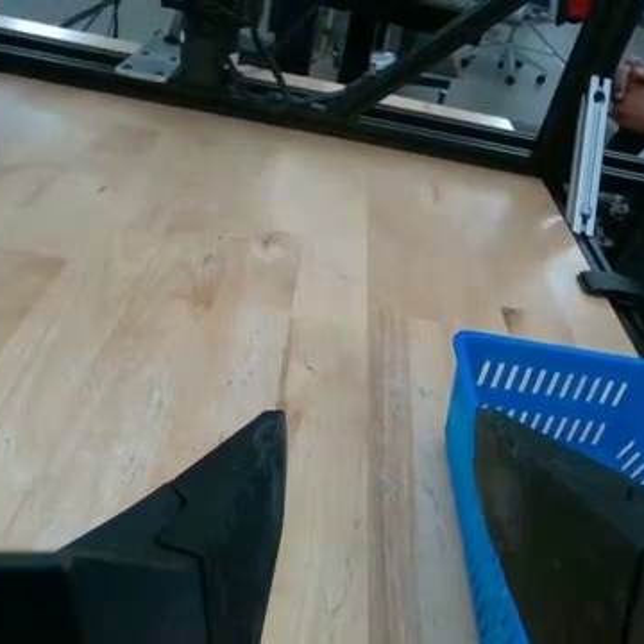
### Would you say the claw sits to the left of the blue slatted plastic basket at pixel x=610, y=403?
yes

### If the camera-carrying gripper advances 8.6cm, do the fingertips travel past the point even with the blue slatted plastic basket at pixel x=610, y=403?
no

